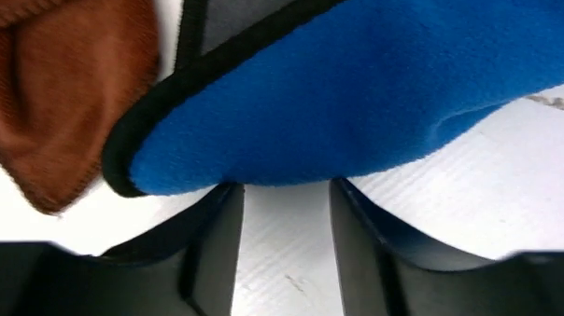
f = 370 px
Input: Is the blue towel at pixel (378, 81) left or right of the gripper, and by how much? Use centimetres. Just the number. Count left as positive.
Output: -3
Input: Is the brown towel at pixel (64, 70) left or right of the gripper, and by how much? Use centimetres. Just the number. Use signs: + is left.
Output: +9
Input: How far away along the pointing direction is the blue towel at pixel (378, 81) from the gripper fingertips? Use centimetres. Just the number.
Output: 1
